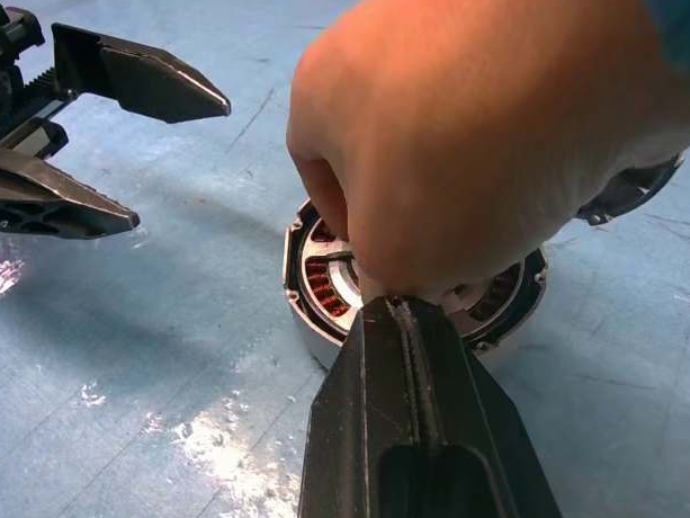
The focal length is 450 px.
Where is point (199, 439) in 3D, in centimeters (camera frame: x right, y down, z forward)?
(-5.1, 6.4, 15.5)

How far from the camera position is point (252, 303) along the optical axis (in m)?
0.194

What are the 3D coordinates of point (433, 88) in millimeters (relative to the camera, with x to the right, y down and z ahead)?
(13, -24, 62)

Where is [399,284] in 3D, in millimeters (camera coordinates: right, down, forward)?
(11, 5, 87)

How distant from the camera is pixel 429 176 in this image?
0.066 metres

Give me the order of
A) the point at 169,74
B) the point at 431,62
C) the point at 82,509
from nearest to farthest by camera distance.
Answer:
the point at 431,62
the point at 82,509
the point at 169,74

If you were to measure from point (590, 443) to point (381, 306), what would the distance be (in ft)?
0.374

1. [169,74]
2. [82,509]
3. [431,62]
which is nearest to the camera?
[431,62]

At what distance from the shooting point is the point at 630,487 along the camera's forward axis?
0.461 feet

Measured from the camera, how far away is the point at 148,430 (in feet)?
0.517

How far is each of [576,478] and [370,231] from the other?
123 millimetres

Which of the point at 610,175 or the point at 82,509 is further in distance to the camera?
the point at 82,509

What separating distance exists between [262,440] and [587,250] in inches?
6.45

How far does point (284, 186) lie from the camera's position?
0.244 m

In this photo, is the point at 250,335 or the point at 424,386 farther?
the point at 250,335

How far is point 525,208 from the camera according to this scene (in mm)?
68

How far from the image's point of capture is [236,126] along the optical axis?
28.1 centimetres

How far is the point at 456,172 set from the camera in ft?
0.213

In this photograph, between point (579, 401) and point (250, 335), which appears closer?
point (579, 401)

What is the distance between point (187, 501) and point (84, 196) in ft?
0.335

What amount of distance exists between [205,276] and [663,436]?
18.8cm

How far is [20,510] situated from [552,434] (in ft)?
0.589

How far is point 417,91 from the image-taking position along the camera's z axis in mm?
64
